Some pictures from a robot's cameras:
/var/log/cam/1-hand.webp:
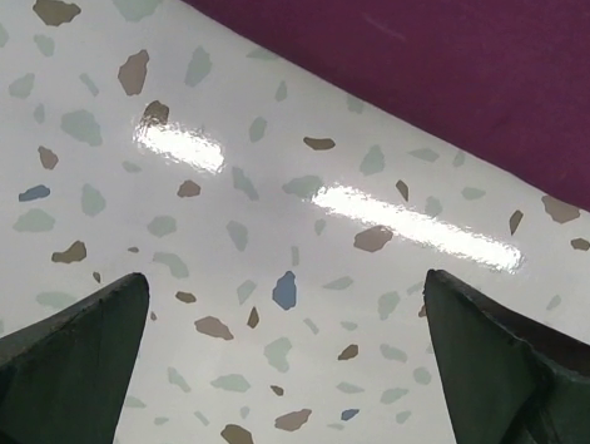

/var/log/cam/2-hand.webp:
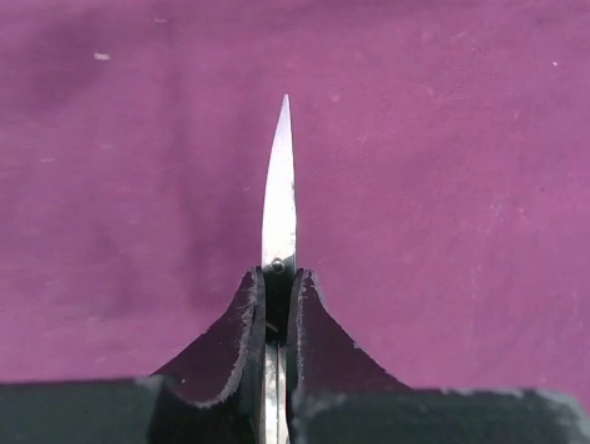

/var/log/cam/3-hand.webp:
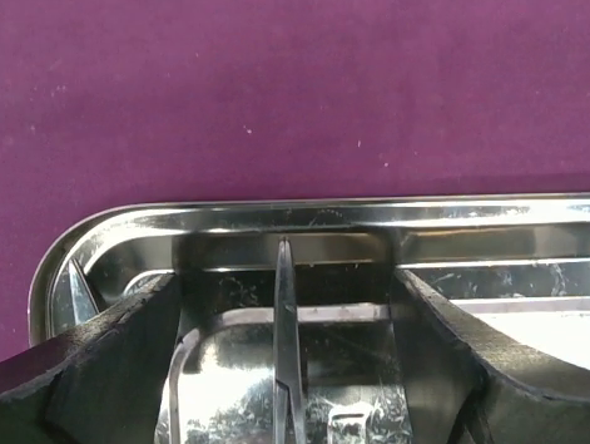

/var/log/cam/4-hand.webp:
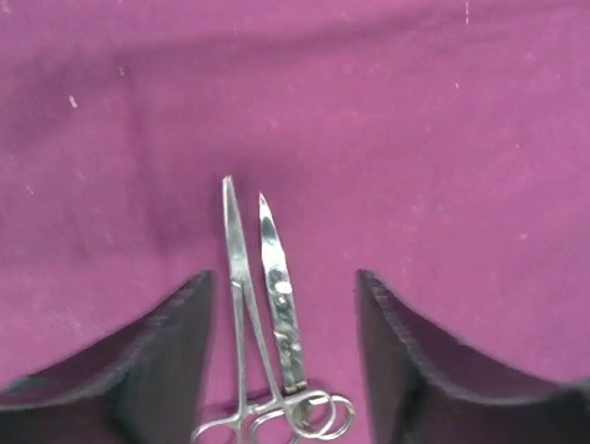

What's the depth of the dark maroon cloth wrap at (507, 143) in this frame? 219 mm
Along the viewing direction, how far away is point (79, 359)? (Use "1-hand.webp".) 105 mm
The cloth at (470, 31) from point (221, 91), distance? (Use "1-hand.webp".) 109 mm
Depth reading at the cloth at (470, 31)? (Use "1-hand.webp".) 196 mm
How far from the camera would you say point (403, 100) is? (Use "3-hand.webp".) 142 mm
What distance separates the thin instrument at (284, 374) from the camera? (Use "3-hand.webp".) 156 mm
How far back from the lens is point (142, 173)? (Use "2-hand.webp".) 158 mm
